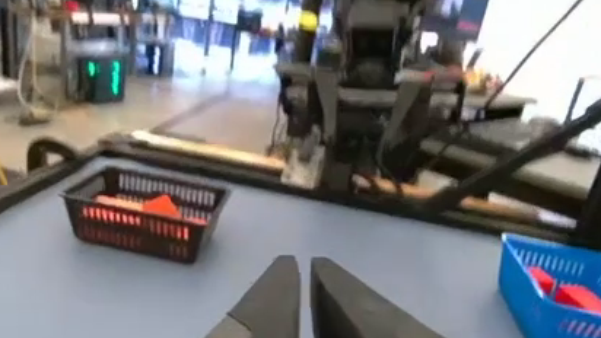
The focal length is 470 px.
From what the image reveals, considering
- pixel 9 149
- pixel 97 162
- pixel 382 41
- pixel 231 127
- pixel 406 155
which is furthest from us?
pixel 231 127

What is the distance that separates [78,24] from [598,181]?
454.1 cm

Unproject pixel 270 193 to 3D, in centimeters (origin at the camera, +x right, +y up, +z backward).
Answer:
(-4.6, -3.7, -70.7)

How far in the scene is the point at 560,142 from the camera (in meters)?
0.666

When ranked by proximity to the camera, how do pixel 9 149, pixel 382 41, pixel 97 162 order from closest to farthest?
1. pixel 382 41
2. pixel 97 162
3. pixel 9 149

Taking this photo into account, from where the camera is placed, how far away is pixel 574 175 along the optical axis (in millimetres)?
866

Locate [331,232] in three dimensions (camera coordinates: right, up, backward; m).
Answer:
(0.039, -0.082, -0.612)

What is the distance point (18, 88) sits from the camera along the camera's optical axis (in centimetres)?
415.2

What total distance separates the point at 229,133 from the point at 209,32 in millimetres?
1490

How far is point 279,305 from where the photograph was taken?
77 millimetres

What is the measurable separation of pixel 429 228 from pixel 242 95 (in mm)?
4722

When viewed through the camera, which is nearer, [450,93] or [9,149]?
[450,93]

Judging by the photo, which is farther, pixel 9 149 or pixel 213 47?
pixel 213 47

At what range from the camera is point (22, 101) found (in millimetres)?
4087

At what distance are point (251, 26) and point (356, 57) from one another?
4.487 metres

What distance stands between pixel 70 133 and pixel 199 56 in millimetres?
1859

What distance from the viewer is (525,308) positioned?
1.498ft

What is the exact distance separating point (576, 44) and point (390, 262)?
311.0 centimetres

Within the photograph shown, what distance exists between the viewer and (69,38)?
13.961 ft

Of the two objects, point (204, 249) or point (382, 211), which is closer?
point (204, 249)

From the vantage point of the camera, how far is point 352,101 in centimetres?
49.5

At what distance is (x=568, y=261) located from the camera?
0.544 m

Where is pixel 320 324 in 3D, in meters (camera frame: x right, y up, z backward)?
(0.004, -0.030, -0.089)
